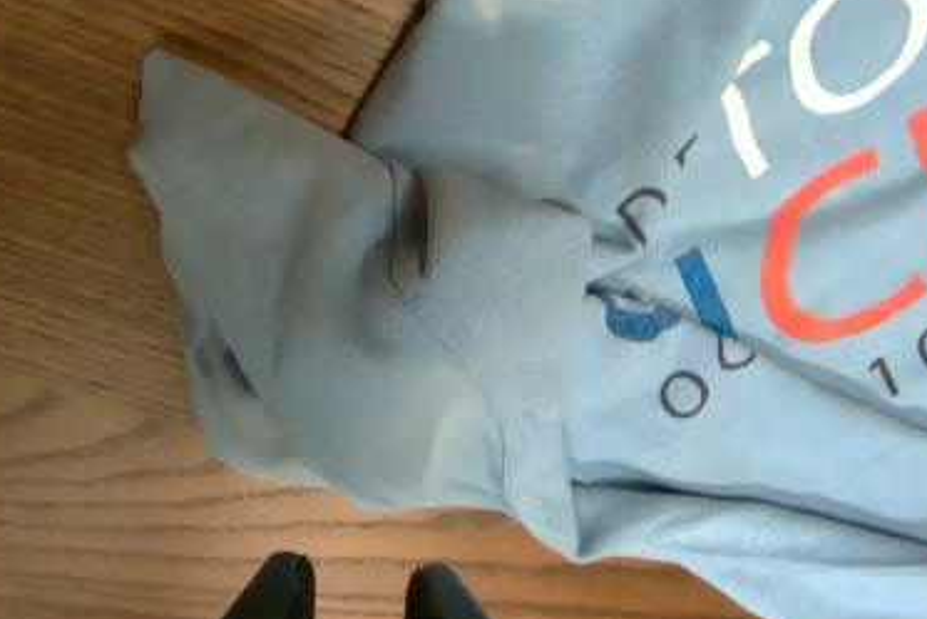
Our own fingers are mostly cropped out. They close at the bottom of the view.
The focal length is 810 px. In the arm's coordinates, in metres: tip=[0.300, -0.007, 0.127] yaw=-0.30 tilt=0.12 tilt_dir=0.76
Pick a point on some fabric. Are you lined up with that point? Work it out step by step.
Fabric: pixel (697, 294)
Spot straight below the gripper: (334, 280)
Offset right in the image: about 0.104 m
Offset up in the image: about -0.010 m
Image right, in the arm's axes = (cos(yaw), sin(yaw)) = (cos(-0.30), sin(-0.30)) = (0.955, -0.296)
Image up, in the arm's axes = (-sin(yaw), cos(yaw)) = (0.296, 0.955)
Move = offset right * image right + offset up * image up = 0.104 * (0.955, -0.296) + (-0.010) * (0.296, 0.955) = (0.096, -0.040) m
Target = tip + move = (0.300, -0.007) + (0.096, -0.040) = (0.396, -0.047) m
Distance to move = sqrt(0.096^2 + (-0.040)^2) = 0.104 m
Lined up (within 0.02 m)? 0.104 >= 0.02, so no
